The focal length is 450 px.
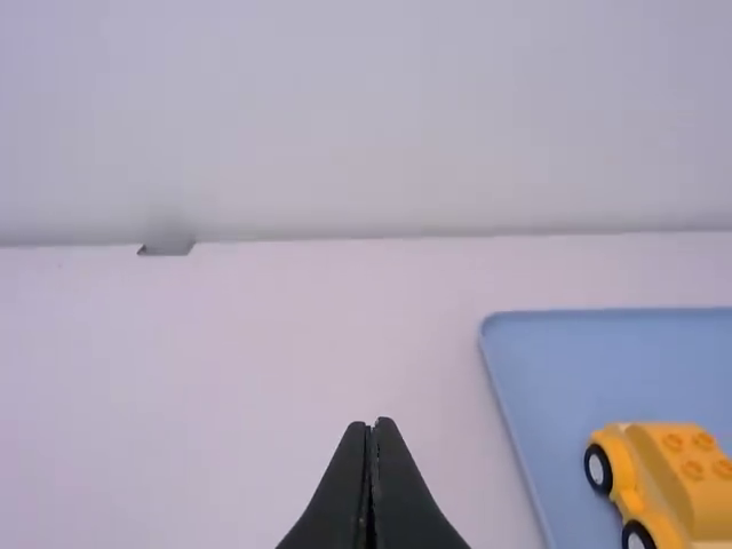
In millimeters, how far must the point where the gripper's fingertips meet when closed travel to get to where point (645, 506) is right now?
223

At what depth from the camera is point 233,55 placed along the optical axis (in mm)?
487

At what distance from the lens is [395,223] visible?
1.949 ft

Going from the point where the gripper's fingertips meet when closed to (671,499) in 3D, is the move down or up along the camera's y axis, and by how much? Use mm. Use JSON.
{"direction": "down", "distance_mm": 75}

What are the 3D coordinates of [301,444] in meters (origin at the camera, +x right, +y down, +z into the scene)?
(-0.047, 0.116, 0.316)

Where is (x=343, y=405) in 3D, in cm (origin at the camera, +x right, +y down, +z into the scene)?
(-1.8, 9.7, 34.6)

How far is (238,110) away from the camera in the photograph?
0.52 m

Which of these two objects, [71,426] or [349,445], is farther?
[71,426]

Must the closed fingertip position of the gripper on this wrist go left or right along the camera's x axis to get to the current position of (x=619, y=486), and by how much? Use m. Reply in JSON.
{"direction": "right", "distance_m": 0.142}

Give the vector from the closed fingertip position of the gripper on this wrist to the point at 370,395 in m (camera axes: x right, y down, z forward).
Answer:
(0.001, 0.056, 0.260)

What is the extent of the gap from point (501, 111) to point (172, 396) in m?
0.46

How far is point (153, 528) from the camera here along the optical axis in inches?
10.46

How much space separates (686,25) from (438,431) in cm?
50.4

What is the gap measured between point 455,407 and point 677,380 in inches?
7.25

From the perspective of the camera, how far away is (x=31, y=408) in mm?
343

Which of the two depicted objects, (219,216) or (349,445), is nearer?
(349,445)

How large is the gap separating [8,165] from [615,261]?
0.74m

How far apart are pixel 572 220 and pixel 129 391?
550mm

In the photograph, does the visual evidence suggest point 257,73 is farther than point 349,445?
Yes

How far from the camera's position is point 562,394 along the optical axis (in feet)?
1.14

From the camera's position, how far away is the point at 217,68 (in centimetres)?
49.3

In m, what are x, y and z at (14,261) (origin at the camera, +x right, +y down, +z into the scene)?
(-0.428, -0.023, 0.537)

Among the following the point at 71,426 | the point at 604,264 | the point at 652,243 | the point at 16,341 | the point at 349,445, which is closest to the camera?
the point at 349,445

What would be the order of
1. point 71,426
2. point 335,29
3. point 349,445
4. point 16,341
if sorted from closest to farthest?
point 349,445, point 71,426, point 16,341, point 335,29

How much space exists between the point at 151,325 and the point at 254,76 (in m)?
0.29

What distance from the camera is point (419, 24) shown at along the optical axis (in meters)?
0.47

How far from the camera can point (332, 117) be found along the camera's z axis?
522mm
